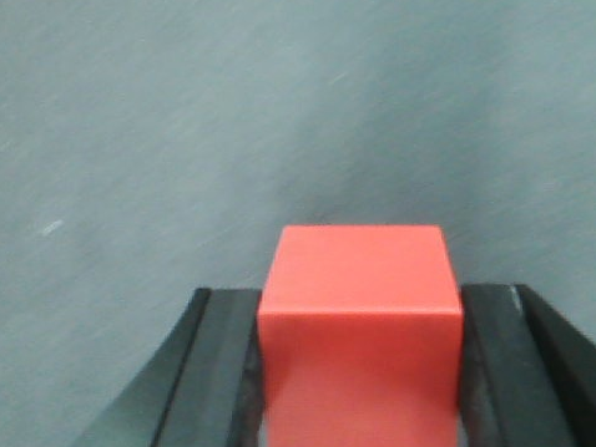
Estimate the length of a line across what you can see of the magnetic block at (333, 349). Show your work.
Real span ≈ 3.4 cm
Endpoints: (262, 349), (459, 349)
Apparent span = 459 - 262 = 197 px
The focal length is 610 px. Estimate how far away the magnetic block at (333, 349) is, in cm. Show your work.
Distance from the camera = focal length · real span / apparent span = 610 · 3.4 / 197 = 10.5 cm
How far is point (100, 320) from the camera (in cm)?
26.5
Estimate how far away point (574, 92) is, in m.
0.30
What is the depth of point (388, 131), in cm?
29.5
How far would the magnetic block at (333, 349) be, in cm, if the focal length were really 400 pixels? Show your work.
Distance from the camera = focal length · real span / apparent span = 400 · 3.4 / 197 = 6.9 cm
